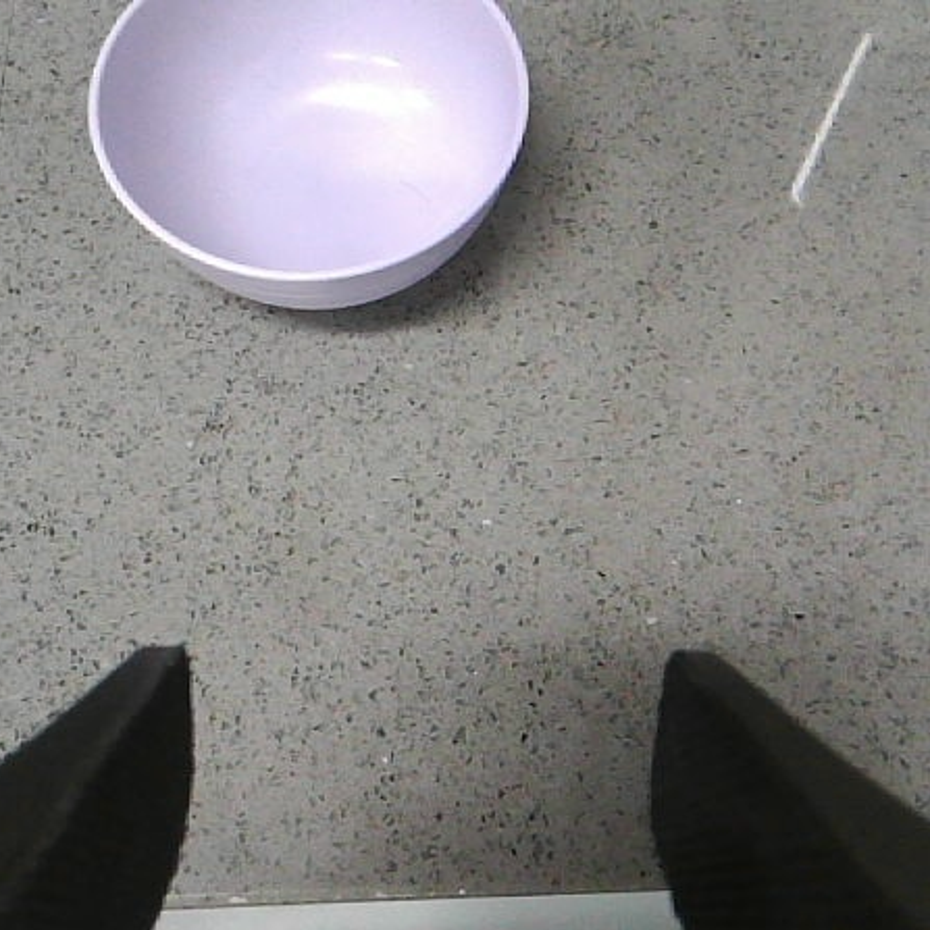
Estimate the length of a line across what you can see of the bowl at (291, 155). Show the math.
Real size ≈ 12.3 cm
Endpoints: (96, 155), (517, 155)
Size in pixels = 517 − 96 = 421 px
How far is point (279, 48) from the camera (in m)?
0.357
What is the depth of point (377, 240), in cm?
35.0
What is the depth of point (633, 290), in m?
0.354
